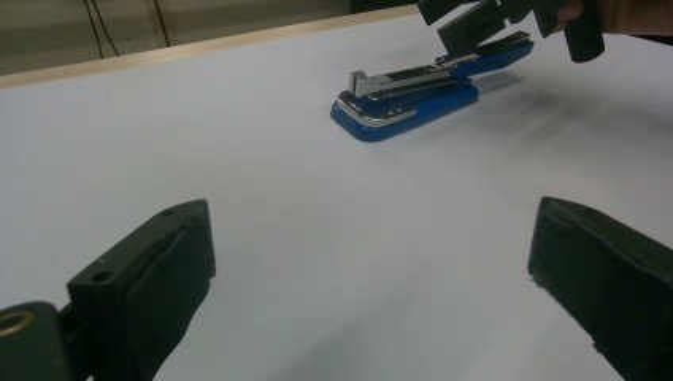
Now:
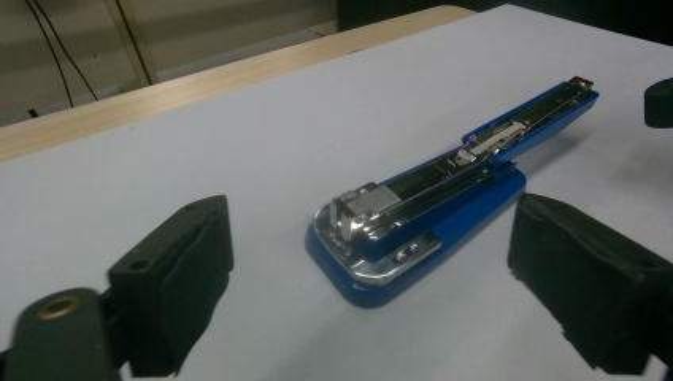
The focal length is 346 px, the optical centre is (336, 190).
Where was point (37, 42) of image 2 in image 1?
[83, 24]
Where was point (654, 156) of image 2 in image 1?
[573, 89]
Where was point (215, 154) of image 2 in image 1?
[266, 72]
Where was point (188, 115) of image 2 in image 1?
[244, 51]
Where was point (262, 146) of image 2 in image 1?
[299, 70]
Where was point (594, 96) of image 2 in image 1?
[530, 44]
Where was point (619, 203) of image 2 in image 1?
[540, 110]
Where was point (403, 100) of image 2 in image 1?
[401, 52]
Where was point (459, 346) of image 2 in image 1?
[422, 160]
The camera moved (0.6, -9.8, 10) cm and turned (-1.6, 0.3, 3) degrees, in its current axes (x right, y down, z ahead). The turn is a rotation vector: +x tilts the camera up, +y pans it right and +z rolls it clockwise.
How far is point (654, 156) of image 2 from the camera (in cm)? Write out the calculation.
In image 1: (573, 89)
Lens distortion: small
With the camera's turn undone = (573, 89) rotated by (1.6, -0.3, -3) degrees = (567, 66)
Parallax in y = 66 - 156 = -90 px
Pixels from centre = 66 - 190 = -124 px
Depth = (focal length * move down - pixels from centre * move ahead) / parallax = (346 * (-9.8) - (-124) * 10) / (-90) = (-3390.8 - (-1240)) / (-90) = -2150.8 / (-90) = 23.9 cm
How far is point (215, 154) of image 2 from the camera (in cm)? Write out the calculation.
In image 1: (266, 72)
Lens distortion: small
With the camera's turn undone = (266, 72) rotated by (1.6, -0.3, -3) degrees = (257, 65)
Parallax in y = 65 - 154 = -89 px
Pixels from centre = 65 - 190 = -125 px
Depth = (focal length * move down - pixels from centre * move ahead) / parallax = (346 * (-9.8) - (-125) * 10) / (-89) = (-3390.8 - (-1250)) / (-89) = -2140.8 / (-89) = 24.1 cm
